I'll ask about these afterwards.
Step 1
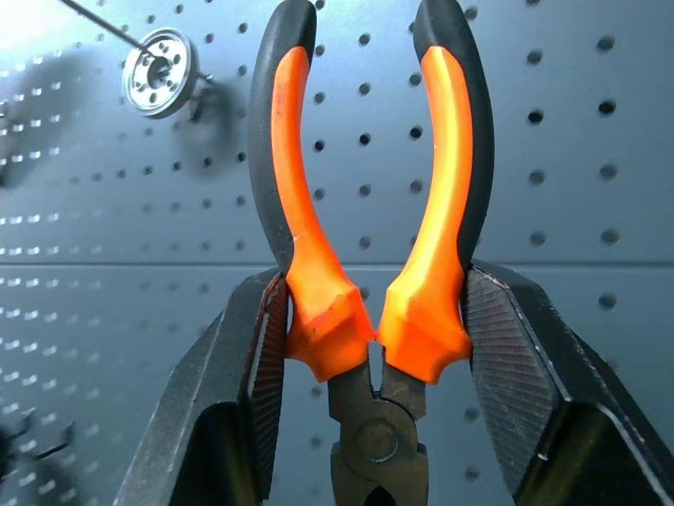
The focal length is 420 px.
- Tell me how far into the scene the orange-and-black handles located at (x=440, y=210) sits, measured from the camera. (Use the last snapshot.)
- 3.4 inches
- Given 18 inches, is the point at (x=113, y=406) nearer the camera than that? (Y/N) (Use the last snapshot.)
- Y
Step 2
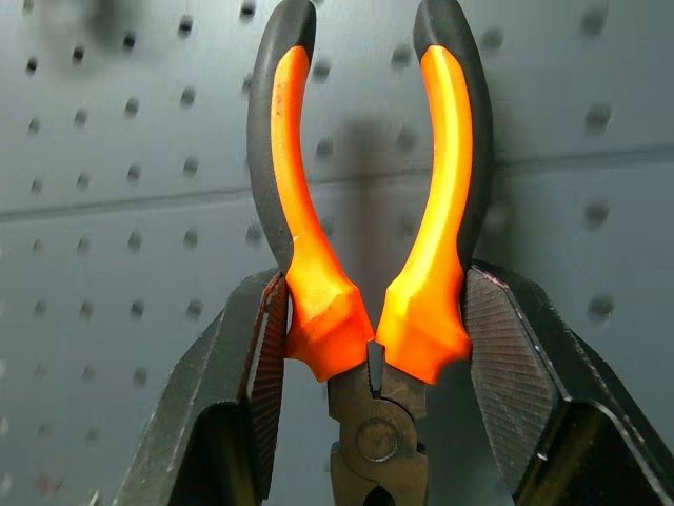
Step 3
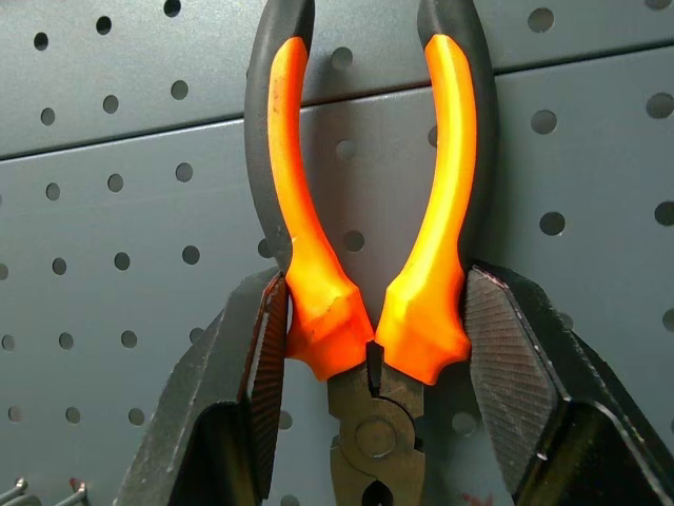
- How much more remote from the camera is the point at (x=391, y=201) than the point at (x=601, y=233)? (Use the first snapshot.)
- 1.4 inches
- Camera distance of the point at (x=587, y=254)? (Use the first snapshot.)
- 6.8 inches
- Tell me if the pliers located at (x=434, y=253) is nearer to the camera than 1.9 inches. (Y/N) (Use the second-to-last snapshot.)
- N
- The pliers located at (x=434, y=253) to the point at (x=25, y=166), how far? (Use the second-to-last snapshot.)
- 8.1 inches
